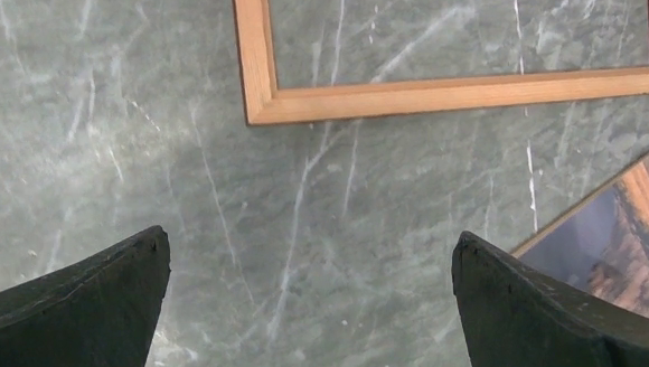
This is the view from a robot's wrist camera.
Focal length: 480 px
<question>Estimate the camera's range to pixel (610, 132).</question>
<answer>Looks like 0.358 m.</answer>
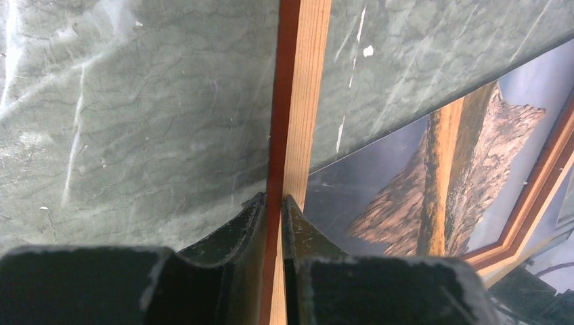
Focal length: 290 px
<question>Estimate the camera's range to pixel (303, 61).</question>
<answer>Looks like 0.141 m.</answer>
